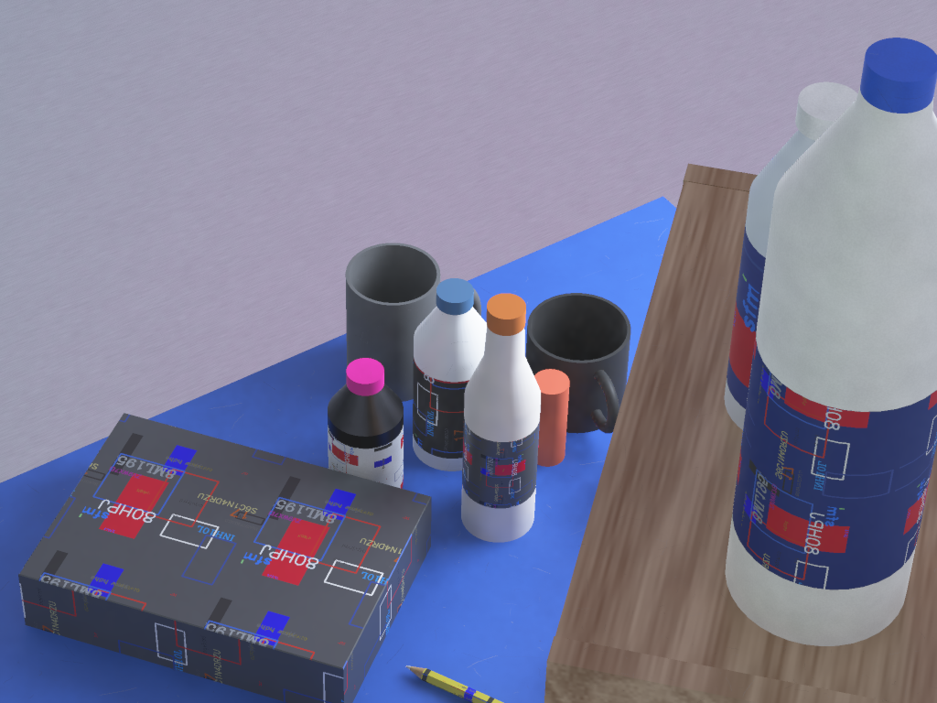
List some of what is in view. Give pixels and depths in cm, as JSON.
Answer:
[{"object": "mug", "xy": [390, 308], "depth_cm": 215.7}, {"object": "box", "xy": [228, 563], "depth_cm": 201.1}]

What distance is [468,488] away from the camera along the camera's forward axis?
209.0 cm

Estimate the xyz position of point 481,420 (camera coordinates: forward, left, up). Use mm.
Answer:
(2027, -10, -54)

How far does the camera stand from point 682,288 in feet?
4.651

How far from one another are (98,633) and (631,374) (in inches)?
30.44

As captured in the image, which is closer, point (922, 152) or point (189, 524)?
point (922, 152)

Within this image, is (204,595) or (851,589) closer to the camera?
(851,589)

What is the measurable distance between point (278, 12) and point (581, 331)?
5.378 ft

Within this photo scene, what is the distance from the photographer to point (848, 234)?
1.074m

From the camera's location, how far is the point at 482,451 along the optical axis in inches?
80.66

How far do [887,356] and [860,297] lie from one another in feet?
0.118

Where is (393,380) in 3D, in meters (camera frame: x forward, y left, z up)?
(2.214, 0.063, -0.024)

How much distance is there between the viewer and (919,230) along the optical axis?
1.071 metres

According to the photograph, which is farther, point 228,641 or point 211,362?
point 211,362

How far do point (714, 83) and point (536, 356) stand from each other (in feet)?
5.138

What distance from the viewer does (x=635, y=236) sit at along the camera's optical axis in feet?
7.870

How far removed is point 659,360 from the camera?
1.376 meters

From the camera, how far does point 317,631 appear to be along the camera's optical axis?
1.962 meters
